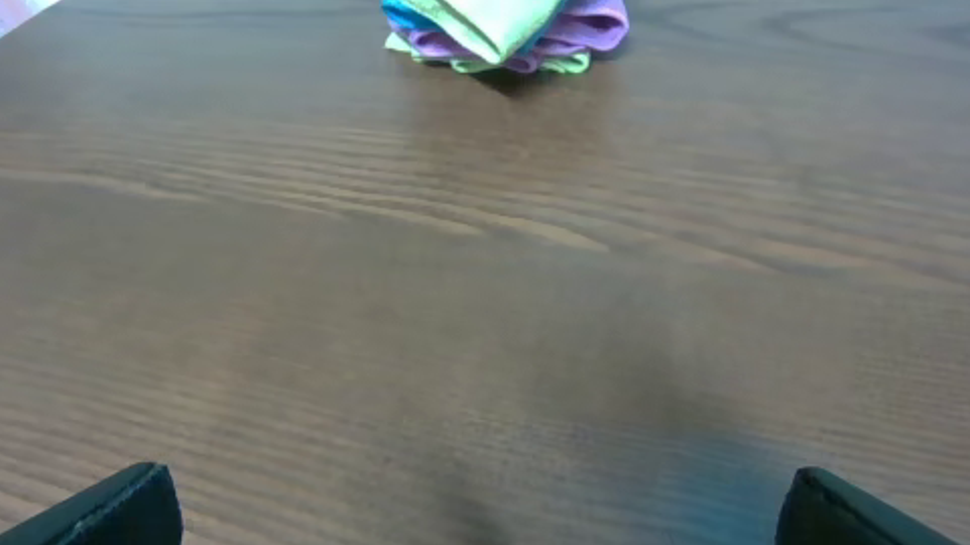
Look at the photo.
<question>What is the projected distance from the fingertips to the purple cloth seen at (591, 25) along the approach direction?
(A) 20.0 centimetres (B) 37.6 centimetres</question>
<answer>(B)</answer>
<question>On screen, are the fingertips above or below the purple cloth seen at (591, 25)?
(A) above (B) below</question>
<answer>(B)</answer>
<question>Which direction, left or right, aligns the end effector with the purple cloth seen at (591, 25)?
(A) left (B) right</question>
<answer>(B)</answer>
